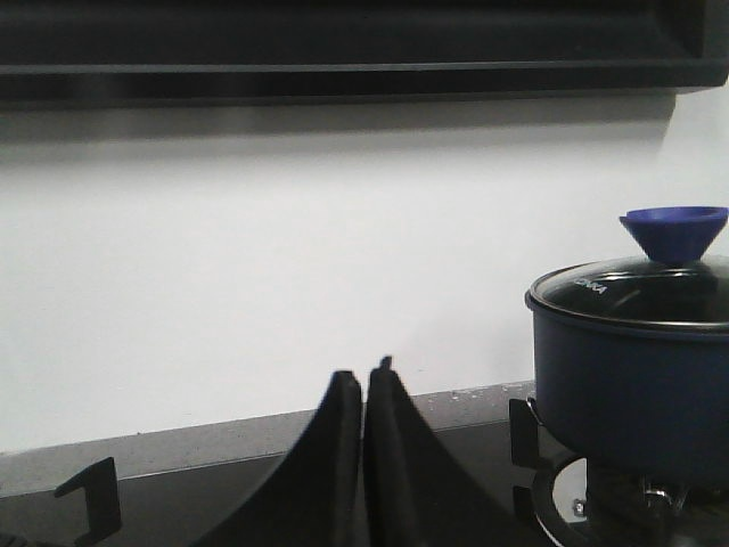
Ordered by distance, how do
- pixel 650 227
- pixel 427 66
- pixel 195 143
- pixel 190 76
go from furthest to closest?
pixel 195 143
pixel 427 66
pixel 190 76
pixel 650 227

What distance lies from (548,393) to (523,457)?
0.092 m

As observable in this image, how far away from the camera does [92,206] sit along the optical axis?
20.41 inches

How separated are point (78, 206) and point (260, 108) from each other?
0.623 feet

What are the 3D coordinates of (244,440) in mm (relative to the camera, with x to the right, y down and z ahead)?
(-113, 180, 525)

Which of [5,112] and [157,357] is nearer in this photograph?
[5,112]

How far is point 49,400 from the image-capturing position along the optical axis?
0.532 metres

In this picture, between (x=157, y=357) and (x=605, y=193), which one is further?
(x=605, y=193)

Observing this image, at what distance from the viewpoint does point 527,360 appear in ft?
2.056

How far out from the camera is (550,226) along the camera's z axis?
0.612 meters

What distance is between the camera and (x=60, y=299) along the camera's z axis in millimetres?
523

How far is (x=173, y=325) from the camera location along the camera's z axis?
54.8 centimetres

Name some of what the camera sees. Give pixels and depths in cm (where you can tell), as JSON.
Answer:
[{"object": "glass lid", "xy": [655, 286]}, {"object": "pot", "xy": [632, 382], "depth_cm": 29.2}, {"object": "white wall", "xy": [286, 252], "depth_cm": 56.2}]

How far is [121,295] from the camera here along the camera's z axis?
0.534 m

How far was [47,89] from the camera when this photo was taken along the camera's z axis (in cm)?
43.5

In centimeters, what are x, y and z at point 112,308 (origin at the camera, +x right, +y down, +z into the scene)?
(-24.0, 5.7, 53.4)

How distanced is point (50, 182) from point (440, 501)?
53.8 cm

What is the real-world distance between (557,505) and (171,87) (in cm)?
42.2
